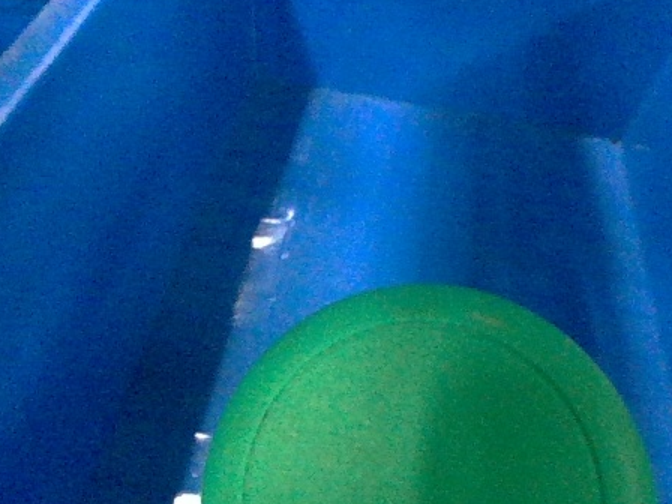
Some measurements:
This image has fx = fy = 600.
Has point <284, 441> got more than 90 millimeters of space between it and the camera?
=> nope
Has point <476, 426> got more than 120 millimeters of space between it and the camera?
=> nope
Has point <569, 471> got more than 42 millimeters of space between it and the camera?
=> yep
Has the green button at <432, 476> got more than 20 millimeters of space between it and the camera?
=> yep
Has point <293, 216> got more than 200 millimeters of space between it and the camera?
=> yep
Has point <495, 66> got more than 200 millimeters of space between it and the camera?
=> yep
